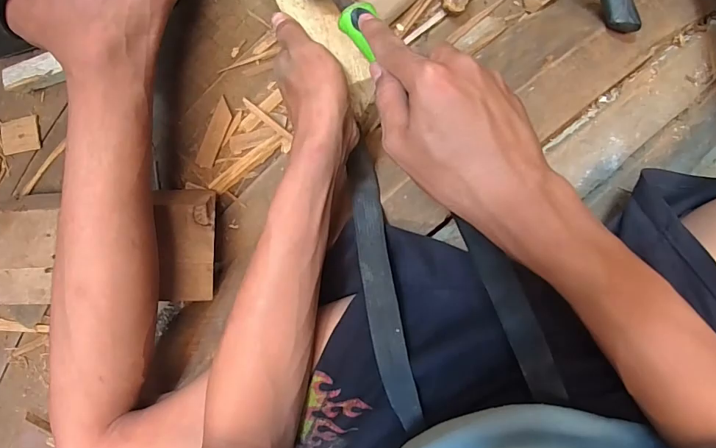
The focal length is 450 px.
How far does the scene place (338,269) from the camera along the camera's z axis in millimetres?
389

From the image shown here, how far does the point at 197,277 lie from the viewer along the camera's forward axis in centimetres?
43.6

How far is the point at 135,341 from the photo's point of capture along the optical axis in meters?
0.330

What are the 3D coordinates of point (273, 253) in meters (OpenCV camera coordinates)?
(-0.059, 0.020, 0.312)

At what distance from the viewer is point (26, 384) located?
0.478m

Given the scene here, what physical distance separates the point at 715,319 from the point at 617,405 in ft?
0.340

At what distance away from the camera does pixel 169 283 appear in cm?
42.9

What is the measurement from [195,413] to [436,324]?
21.4 centimetres

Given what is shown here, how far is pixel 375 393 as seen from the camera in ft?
1.085

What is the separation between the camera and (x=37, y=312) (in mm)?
445

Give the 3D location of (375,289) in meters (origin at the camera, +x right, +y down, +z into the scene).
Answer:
(0.013, 0.050, 0.344)

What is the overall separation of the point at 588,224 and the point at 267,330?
218 millimetres

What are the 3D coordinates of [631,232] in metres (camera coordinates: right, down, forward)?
(0.216, -0.002, 0.313)

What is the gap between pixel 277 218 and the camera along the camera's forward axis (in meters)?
0.314

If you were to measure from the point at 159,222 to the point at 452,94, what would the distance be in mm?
305

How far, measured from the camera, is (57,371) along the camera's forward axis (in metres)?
0.309

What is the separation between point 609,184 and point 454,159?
0.311 m
